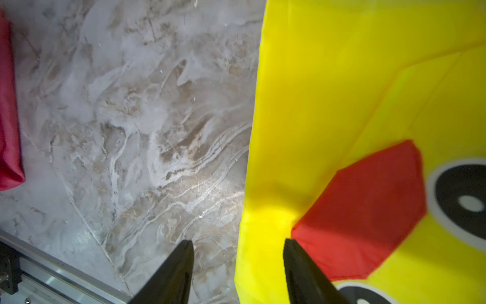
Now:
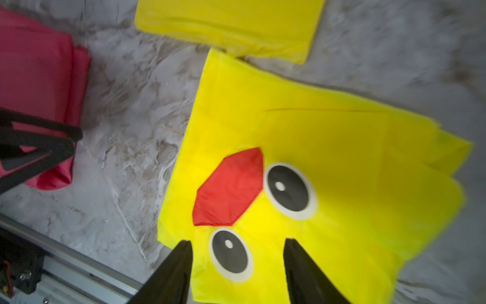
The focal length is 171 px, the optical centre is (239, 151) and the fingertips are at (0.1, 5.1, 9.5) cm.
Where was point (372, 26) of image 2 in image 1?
out of view
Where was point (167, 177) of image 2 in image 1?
[119, 170]
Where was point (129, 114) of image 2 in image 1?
[65, 92]
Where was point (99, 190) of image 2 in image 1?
[53, 187]
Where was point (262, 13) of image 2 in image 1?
out of view
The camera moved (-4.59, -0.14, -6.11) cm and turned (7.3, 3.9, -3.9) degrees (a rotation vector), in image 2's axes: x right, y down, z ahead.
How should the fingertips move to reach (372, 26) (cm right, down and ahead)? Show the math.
In image 1: out of view, so can't triangulate
Depth ≈ 18.2 cm
Right of the camera ≈ 14.3 cm
Down from the camera ≈ -12.4 cm
Offset = (right, down, depth) − fingertips = (14.3, -12.4, 18.2) − (0.1, 5.1, 9.5) = (14.2, -17.5, 8.7) cm
Between the fingers? no
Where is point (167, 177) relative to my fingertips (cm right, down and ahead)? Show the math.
In image 1: (119, 170)
Lens distortion: small
Corrected for the turn = (119, 170) rotated by (-7.3, -3.9, 3.9) degrees = (96, 185)
Shift in x = 96 − 167 = -71 px
Pixels from centre = 96 − 239 = -143 px
Depth = (focal length × move right − pixels from centre × move ahead) / shift = (171 × (-4.59) − (-143) × (-6.11)) / (-71) = (-784.89 − 873.73) / (-71) = -1658.62 / (-71) = 23.4 cm
Right of the camera ≈ -9.8 cm
Down from the camera ≈ 3.4 cm
Offset = (right, down, depth) − fingertips = (-9.8, 3.4, 23.4) − (0.1, 5.1, 9.5) = (-9.9, -1.7, 13.9) cm
Between the fingers? no
